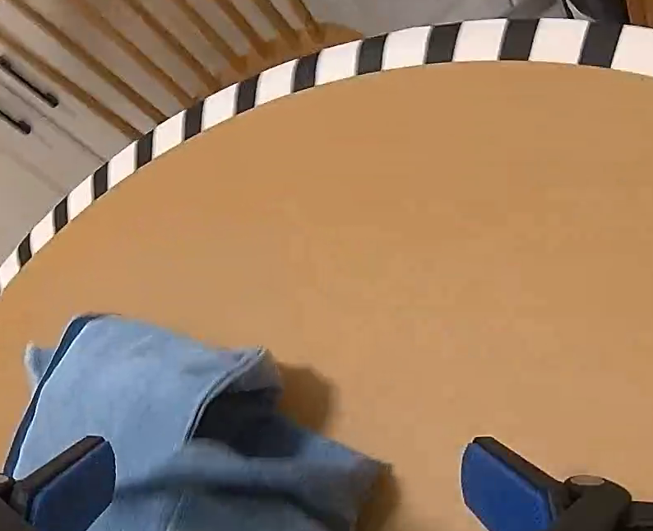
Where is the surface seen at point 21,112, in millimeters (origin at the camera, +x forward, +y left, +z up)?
(955, 526, 277)

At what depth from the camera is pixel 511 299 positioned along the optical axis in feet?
0.771

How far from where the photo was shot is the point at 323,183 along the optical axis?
0.311 metres

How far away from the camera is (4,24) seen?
0.805 meters

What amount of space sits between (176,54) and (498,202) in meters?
0.805

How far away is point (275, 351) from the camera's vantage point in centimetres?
27.9

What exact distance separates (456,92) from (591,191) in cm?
9.3

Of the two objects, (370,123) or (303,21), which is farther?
(303,21)

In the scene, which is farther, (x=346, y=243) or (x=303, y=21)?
(x=303, y=21)

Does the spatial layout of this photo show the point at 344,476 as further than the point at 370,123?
No

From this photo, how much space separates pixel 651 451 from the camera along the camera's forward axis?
0.182m

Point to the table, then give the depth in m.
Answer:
[515, 275], 0.238 m

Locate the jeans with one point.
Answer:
(187,473)

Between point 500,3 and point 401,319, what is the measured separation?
3.778 ft

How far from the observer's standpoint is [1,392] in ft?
1.245

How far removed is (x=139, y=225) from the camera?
0.373m

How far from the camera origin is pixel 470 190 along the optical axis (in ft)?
0.878

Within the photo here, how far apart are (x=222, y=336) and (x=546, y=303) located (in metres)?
0.155

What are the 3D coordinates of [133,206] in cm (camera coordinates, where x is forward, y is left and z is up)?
(38.8, 12.6, 4.0)
